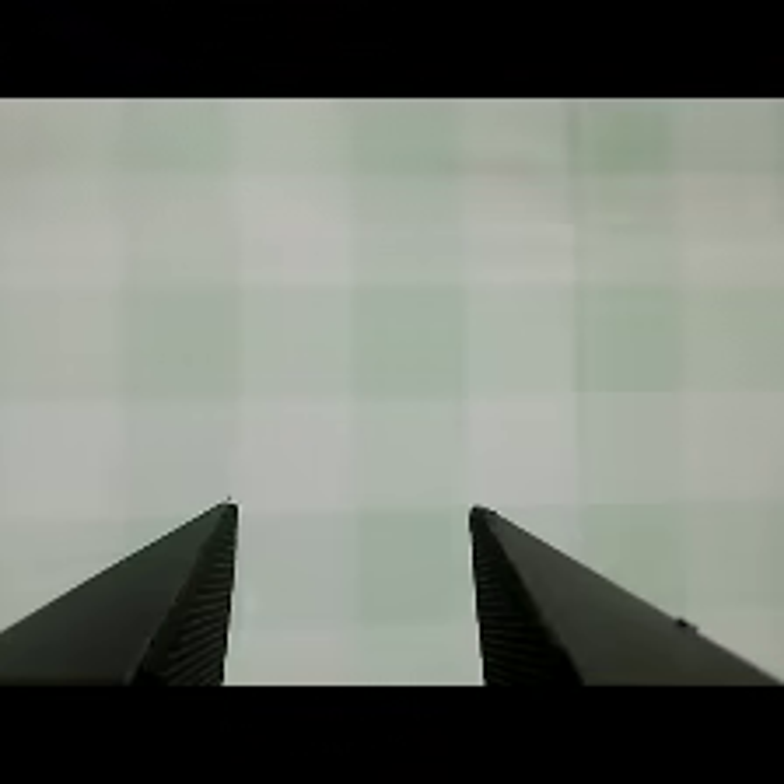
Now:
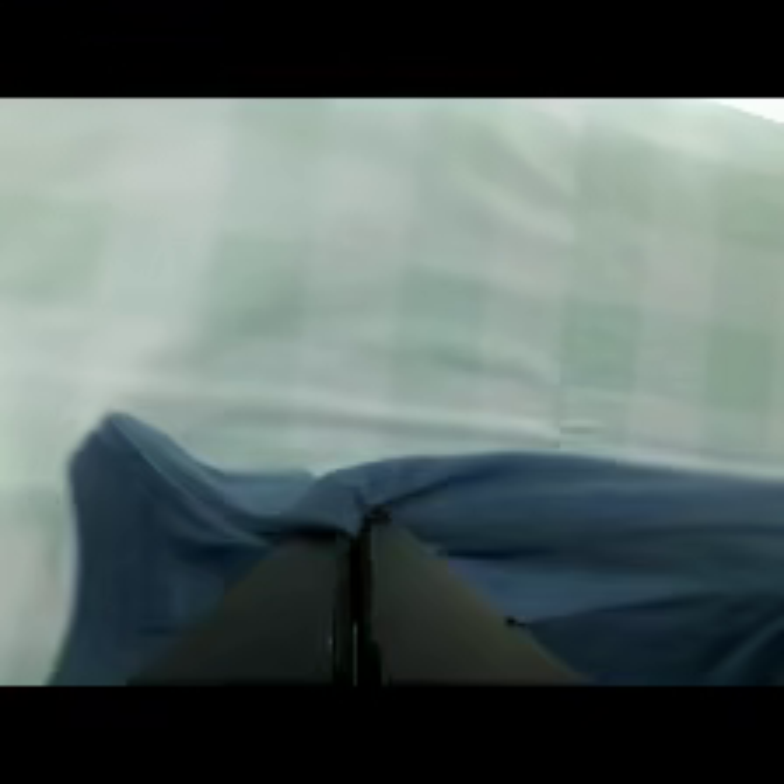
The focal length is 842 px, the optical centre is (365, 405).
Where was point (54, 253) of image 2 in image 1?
out of view
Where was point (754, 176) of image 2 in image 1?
out of view
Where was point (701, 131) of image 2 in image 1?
out of view
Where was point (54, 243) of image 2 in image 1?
out of view
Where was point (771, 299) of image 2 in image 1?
out of view
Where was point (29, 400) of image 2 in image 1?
out of view
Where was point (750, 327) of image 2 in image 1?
out of view
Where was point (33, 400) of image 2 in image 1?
out of view
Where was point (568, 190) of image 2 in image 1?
out of view
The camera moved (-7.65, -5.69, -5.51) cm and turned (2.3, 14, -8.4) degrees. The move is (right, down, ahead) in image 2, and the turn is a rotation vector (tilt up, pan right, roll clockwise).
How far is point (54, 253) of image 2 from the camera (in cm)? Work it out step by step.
Match in image 1: out of view, so can't triangulate
Depth ≈ 30.5 cm
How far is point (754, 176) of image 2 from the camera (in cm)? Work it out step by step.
Match in image 1: out of view, so can't triangulate
Depth ≈ 41.3 cm
